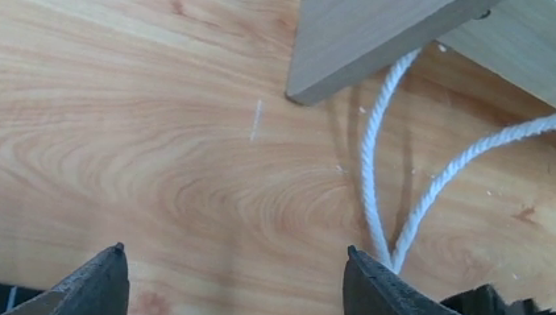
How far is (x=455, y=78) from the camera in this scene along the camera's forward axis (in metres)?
0.375

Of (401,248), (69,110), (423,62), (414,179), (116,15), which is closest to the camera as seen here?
(69,110)

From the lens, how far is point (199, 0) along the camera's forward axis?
0.284 m

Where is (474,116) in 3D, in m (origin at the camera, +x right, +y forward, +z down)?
(0.126, 0.377, -0.026)

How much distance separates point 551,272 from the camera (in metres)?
0.383

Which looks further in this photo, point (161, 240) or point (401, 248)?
point (401, 248)

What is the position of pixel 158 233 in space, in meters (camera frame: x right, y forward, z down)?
(-0.052, 0.244, 0.033)

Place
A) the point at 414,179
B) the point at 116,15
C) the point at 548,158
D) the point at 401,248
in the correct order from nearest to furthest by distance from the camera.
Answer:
the point at 116,15 < the point at 401,248 < the point at 414,179 < the point at 548,158

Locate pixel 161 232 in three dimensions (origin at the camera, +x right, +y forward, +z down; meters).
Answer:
(-0.051, 0.244, 0.033)

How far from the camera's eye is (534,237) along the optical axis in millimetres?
381

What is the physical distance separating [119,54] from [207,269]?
4.09 inches

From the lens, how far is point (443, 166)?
35.0 cm

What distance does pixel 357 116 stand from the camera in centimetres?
32.2

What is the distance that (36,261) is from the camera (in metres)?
0.214

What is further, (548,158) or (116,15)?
(548,158)

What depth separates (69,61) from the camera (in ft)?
0.790

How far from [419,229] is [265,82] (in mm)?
123

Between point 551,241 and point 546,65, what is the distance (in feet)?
0.570

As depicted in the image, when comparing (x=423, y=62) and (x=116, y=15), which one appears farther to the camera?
(x=423, y=62)

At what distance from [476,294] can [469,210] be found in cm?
15.2

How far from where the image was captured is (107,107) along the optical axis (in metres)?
0.245

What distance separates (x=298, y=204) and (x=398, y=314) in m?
0.187
